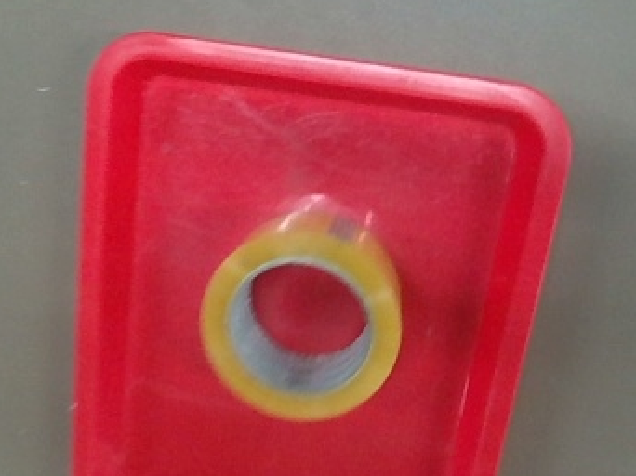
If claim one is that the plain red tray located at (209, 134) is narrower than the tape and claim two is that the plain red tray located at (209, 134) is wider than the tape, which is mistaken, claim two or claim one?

claim one

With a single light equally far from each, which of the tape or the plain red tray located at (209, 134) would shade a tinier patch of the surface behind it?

the tape

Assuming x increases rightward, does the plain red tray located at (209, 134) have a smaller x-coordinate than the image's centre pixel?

yes

